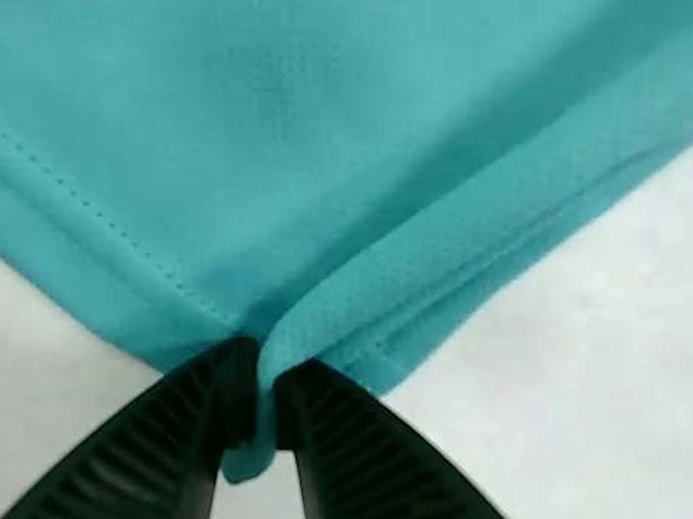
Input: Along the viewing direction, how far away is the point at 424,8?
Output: 108mm.
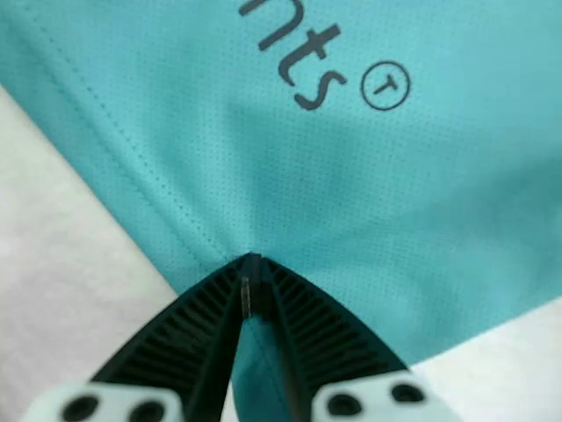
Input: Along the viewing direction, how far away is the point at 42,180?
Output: 121mm.
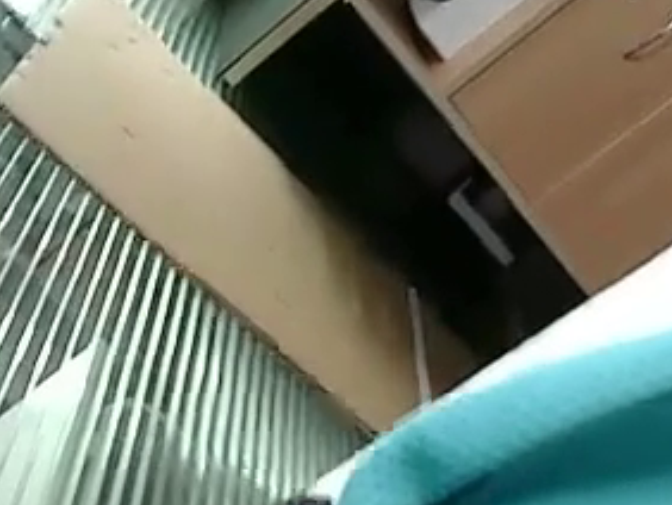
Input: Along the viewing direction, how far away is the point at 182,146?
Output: 1640mm.
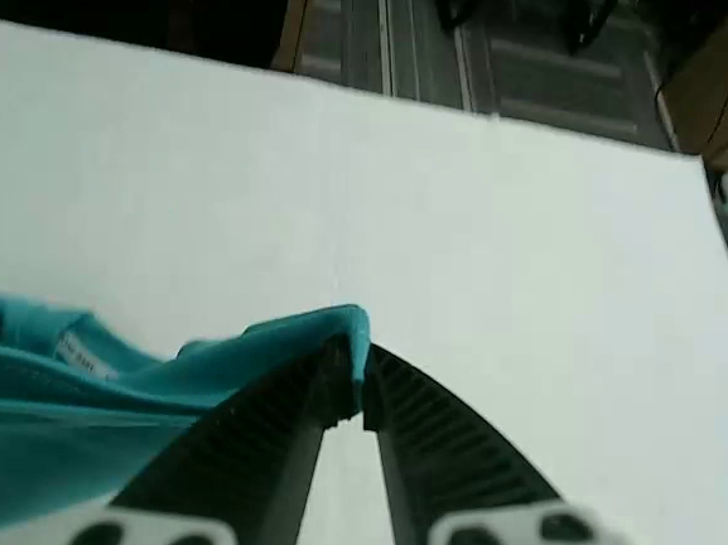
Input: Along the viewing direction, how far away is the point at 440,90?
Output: 1509mm.
